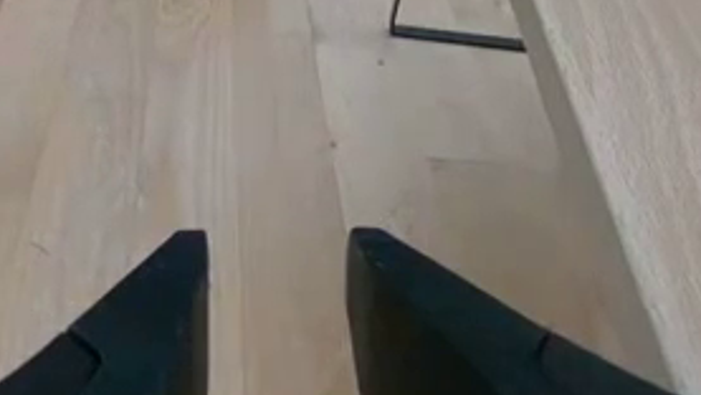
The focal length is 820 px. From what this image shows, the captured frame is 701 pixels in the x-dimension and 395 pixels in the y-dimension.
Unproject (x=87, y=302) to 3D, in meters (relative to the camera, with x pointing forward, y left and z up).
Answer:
(0.316, 0.103, -0.042)

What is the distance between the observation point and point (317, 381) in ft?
1.022

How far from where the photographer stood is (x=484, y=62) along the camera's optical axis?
1.632ft

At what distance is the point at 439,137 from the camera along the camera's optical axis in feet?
1.427

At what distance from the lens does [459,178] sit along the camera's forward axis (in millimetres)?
413

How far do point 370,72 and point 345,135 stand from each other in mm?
63

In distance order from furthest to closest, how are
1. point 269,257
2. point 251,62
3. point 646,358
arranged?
point 251,62
point 269,257
point 646,358

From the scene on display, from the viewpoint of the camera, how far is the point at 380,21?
0.511 metres

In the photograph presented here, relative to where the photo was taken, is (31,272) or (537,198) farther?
(537,198)

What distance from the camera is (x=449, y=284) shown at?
0.091 m

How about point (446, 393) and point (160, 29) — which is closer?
point (446, 393)

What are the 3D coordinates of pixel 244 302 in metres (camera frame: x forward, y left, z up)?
(0.331, 0.043, -0.042)

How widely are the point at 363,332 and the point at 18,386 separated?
0.046 m

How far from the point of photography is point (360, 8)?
0.521 m

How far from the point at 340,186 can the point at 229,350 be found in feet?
0.360

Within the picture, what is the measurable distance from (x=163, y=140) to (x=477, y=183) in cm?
15.3

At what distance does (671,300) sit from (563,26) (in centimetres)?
9.5

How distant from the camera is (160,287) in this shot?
0.085m

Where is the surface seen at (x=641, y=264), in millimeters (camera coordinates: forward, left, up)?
(167, -53, -12)

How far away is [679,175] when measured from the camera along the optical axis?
7.44 inches

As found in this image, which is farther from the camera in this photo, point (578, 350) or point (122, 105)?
point (122, 105)

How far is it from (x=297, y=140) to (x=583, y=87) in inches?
8.64

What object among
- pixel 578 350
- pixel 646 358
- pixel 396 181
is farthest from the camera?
pixel 396 181
